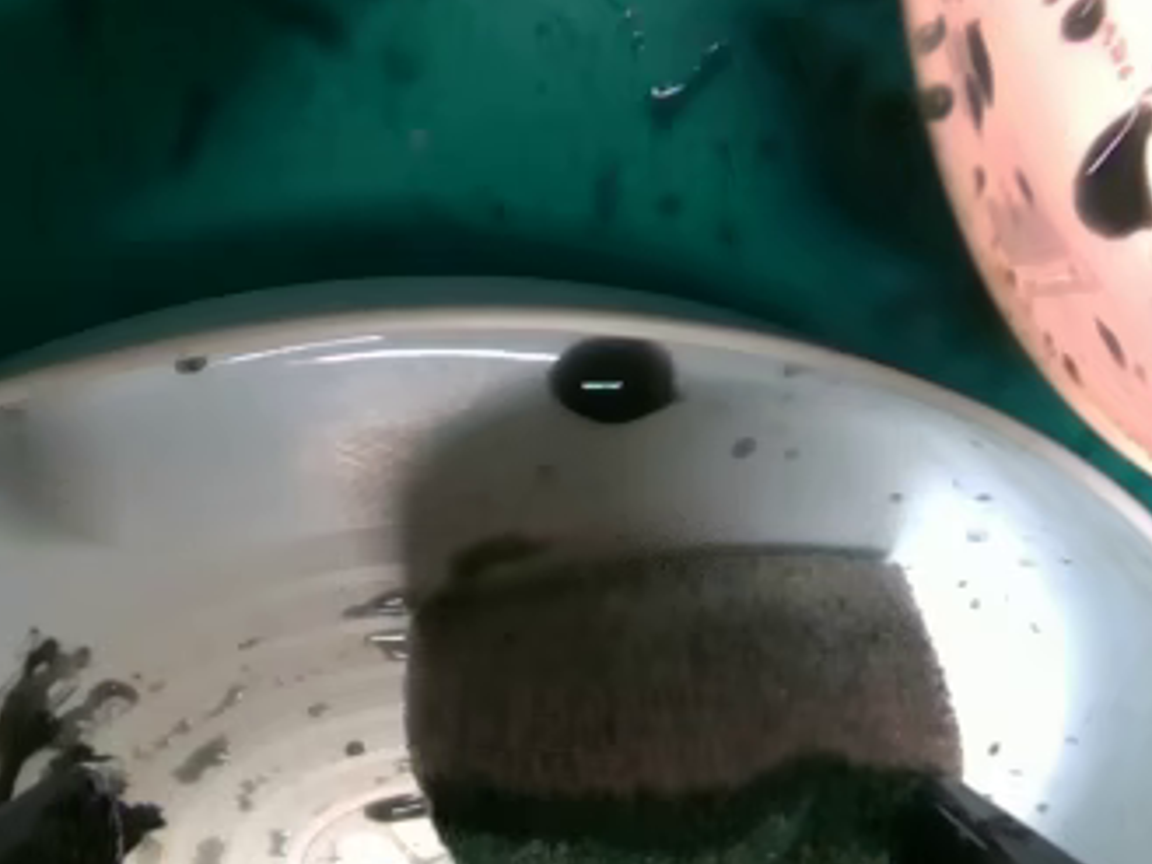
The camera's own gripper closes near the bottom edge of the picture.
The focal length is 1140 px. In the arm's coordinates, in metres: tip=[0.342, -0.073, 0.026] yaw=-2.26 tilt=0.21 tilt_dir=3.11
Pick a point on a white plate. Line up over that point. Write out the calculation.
White plate: at (134, 505)
Going straight down, the gripper lands at: (494, 804)
Gap right in the picture ≈ -0.029 m
Gap up in the picture ≈ 0.020 m
Picture right, in the arm's axes = (cos(yaw), sin(yaw)) = (cos(-2.26), sin(-2.26)) = (-0.636, -0.772)
Picture up, in the arm's axes = (-sin(yaw), cos(yaw)) = (0.772, -0.636)
Move = gap right × picture right + gap up × picture up = -0.029 × (-0.636, -0.772) + 0.020 × (0.772, -0.636) = (0.034, 0.010) m
Target = tip + move = (0.342, -0.073) + (0.034, 0.010) = (0.376, -0.063) m
Length of the move = √(0.034² + 0.010²) = 0.035 m
Lined up to begin with (within 0.02 m)? 0.035 ≥ 0.02, so no
